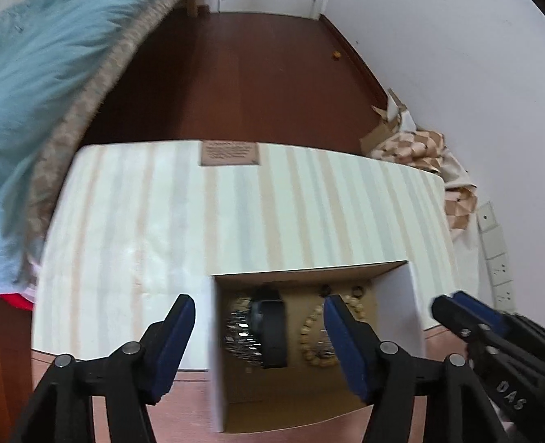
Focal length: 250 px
Is the distance from the camera to the open cardboard box at column 398, row 303 smaller than the distance from the camera to the black watch at column 272, row 331?
Answer: No
Which of the striped mat at column 256, row 209 and the surface at column 305, row 106 is at the greater distance from the camera?
Answer: surface at column 305, row 106
camera distance: the surface at column 303, row 195 less than the surface at column 165, row 257?
Answer: No
What's the depth of the surface at column 135, row 115 in this frame, in mm? Leave out the unit.
Answer: 889
is the surface at column 410, row 71 closer than 2000 millimetres to the camera
Answer: Yes
Check which of the surface at column 372, row 69 and the surface at column 197, row 210 is farther from the camera.
Answer: surface at column 372, row 69
